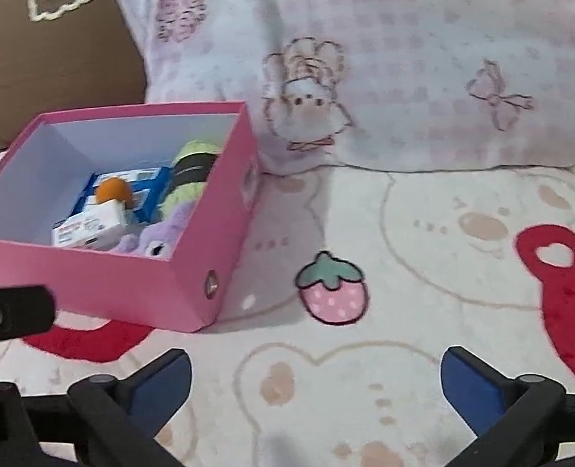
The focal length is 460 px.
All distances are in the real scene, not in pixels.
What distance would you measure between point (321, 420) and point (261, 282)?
0.481 feet

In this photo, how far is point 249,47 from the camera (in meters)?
0.474

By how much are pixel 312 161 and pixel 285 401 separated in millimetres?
273

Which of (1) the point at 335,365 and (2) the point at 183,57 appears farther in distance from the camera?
(2) the point at 183,57

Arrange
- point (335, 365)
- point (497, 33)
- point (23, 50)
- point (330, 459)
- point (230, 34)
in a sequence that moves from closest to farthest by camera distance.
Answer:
point (330, 459), point (335, 365), point (497, 33), point (230, 34), point (23, 50)

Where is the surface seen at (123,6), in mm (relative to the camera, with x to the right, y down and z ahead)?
(-212, -291, 515)

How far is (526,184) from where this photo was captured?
45.3 centimetres

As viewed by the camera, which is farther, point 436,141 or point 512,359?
point 436,141

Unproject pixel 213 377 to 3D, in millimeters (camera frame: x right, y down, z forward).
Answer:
(-62, 117, 364)

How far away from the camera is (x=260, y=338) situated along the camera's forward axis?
1.258 feet

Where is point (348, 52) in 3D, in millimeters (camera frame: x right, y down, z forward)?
(63, -194, 464)

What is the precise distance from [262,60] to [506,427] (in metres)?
0.466

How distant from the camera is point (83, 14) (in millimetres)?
542

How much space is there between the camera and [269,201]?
0.496 metres

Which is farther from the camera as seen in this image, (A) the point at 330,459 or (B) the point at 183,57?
(B) the point at 183,57

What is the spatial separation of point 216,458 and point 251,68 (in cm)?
38.6

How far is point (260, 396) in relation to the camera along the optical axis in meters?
0.346

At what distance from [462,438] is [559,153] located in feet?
1.095

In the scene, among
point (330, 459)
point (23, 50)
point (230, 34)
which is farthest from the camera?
point (23, 50)

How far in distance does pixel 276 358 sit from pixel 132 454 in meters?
0.312

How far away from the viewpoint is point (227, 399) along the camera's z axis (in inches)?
13.68

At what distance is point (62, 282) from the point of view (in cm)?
38.8

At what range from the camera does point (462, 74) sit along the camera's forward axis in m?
0.435
